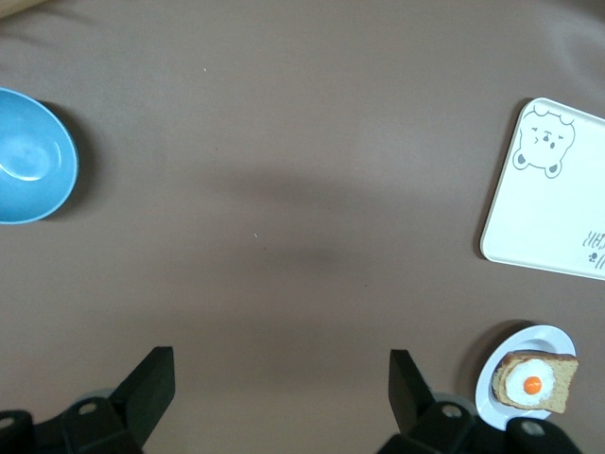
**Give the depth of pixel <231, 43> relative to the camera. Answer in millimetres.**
441 millimetres

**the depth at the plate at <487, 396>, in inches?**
25.5 inches

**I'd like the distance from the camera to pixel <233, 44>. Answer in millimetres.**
442 millimetres

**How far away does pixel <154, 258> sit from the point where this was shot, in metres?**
0.474 metres

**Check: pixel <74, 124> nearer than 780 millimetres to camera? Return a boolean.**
true

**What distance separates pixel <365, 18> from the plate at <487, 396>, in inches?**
25.5 inches

